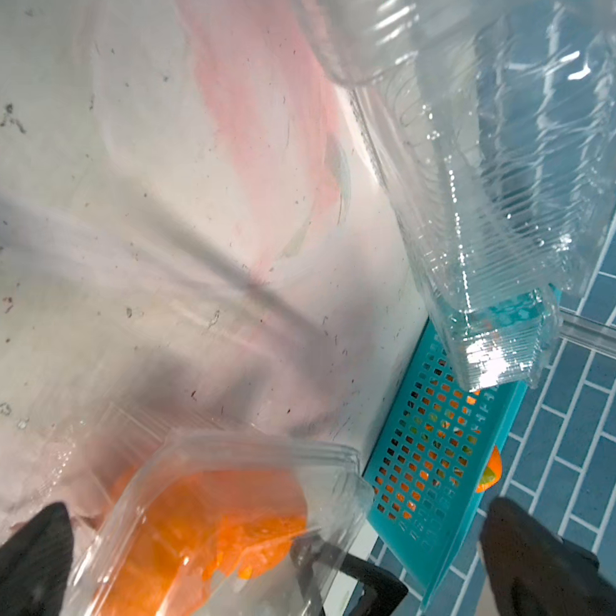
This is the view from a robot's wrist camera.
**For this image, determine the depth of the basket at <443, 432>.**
approximately 431 mm

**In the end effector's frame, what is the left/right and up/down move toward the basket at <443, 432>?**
right 169 mm, down 251 mm

